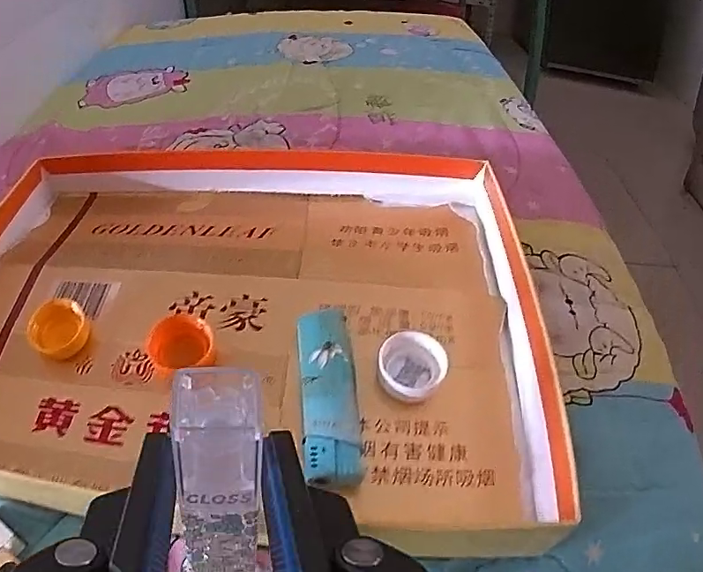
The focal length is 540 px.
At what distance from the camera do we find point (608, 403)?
23.9 centimetres

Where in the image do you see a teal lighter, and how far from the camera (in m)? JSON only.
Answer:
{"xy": [326, 398], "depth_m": 0.216}

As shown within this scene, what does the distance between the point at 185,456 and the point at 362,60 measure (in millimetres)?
519

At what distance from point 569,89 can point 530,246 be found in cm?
194.4

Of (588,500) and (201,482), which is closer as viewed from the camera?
(201,482)

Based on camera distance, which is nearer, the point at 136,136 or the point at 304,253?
the point at 304,253

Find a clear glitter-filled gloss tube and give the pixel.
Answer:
(216,469)

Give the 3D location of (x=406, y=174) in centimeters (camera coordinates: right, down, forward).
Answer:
(3.6, -6.9, 33.2)

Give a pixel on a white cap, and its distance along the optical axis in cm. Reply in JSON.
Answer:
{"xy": [413, 367], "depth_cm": 23.6}

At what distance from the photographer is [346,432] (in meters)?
0.204

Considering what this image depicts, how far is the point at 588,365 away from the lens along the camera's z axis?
0.840ft

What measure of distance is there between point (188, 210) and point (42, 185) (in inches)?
4.34

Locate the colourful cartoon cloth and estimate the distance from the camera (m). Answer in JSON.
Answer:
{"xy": [316, 62], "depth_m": 0.540}

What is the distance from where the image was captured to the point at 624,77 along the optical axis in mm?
2029

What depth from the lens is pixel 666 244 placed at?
1.242 metres

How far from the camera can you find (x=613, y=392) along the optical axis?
0.244 meters

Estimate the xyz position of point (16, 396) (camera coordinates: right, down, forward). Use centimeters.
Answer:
(-15.5, 5.2, 21.5)

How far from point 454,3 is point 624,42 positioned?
837 millimetres

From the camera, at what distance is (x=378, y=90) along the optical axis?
1.594ft

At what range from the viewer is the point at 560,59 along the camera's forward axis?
6.548ft

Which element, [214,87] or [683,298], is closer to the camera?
[214,87]
